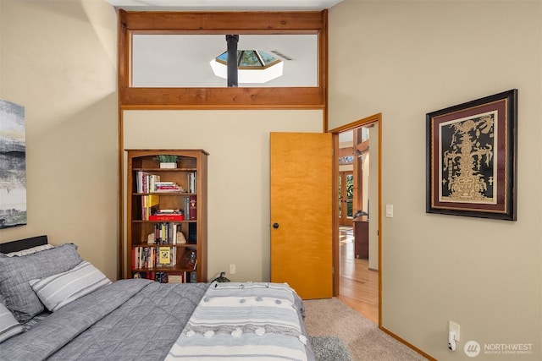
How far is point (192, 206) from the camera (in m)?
3.05
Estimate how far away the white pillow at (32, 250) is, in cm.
191.4
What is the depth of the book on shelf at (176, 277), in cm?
301.4
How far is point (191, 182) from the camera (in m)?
3.06
